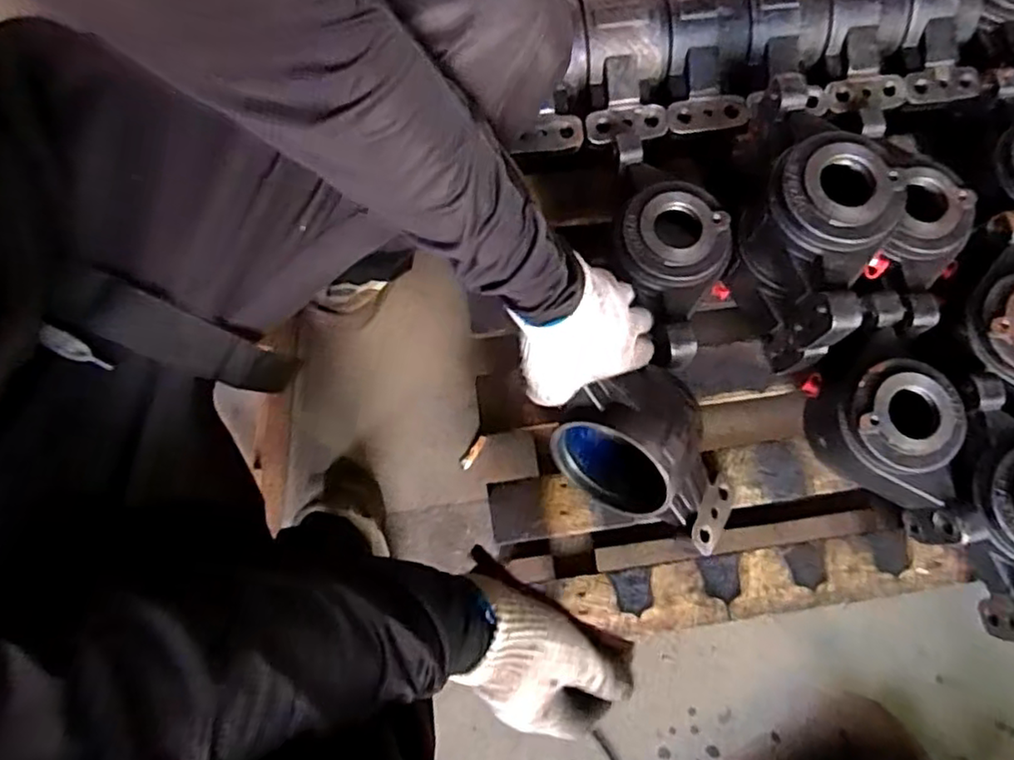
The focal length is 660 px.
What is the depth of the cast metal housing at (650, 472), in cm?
58.1
